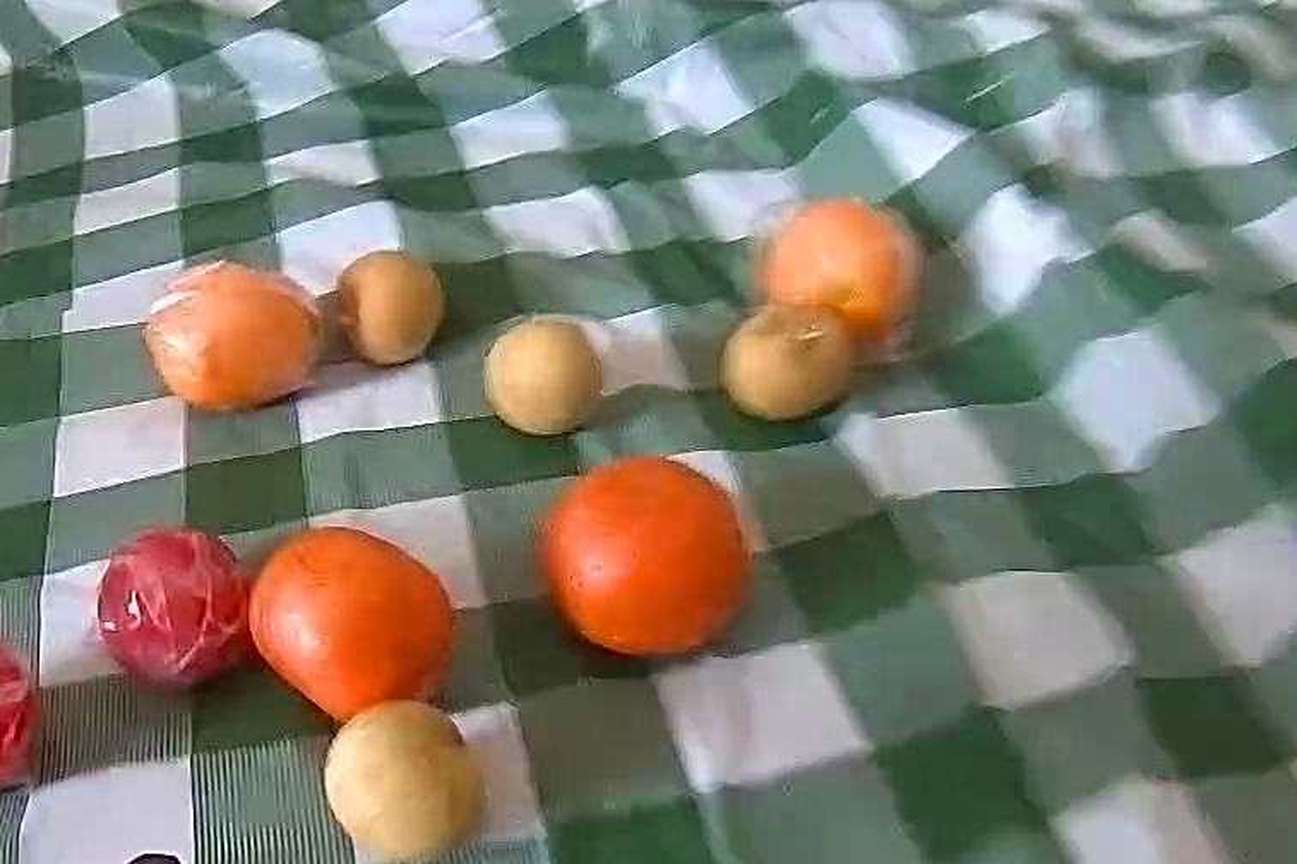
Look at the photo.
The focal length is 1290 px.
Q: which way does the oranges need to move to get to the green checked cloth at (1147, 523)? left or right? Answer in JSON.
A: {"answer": "right"}
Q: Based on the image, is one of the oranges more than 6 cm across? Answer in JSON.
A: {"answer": false}
